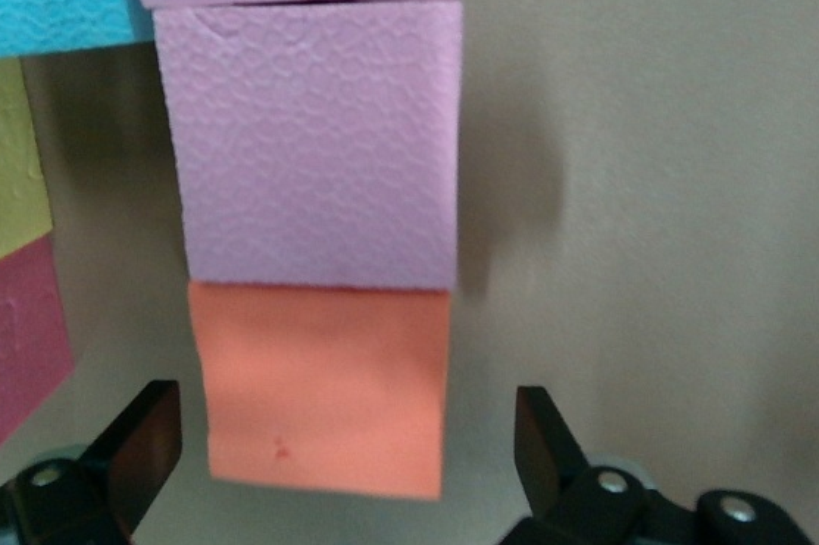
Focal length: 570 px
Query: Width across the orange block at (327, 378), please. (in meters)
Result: Something like 0.06 m.
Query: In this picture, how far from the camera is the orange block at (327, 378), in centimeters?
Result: Its depth is about 13 cm.
